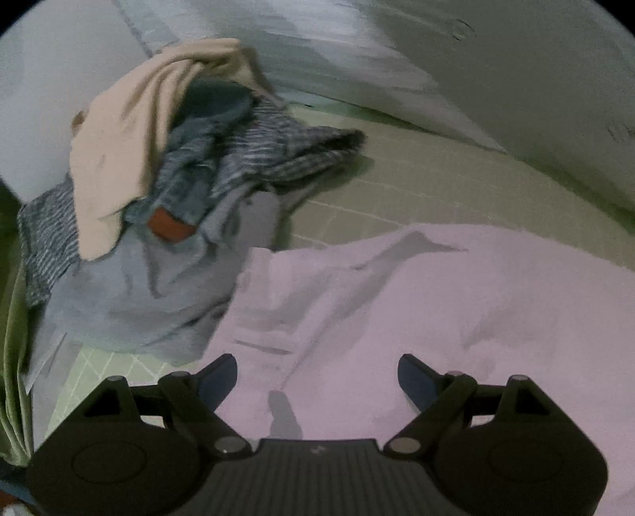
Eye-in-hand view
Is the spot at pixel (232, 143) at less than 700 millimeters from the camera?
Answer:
Yes
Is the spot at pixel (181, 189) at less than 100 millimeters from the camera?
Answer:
No
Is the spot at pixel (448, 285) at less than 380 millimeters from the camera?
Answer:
Yes
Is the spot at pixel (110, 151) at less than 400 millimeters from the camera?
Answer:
Yes
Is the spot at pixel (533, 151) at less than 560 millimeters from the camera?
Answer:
Yes
